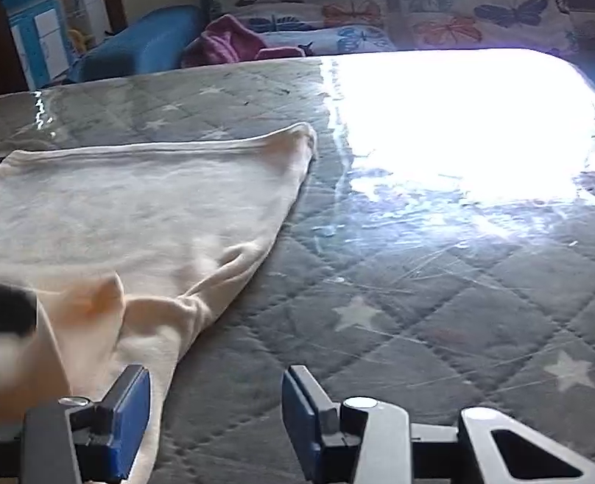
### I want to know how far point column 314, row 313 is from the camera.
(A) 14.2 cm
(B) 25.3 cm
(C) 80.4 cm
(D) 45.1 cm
B

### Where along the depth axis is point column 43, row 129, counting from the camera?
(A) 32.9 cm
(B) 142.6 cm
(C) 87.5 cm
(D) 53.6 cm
D

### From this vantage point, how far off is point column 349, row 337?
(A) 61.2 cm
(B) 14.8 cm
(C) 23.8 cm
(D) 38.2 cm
C

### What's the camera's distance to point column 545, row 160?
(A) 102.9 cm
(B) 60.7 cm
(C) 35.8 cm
C

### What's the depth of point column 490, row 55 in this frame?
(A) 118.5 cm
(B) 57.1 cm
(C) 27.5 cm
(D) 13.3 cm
B

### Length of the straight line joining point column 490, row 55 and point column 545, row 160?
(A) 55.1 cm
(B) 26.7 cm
B

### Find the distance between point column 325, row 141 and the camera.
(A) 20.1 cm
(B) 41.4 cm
B

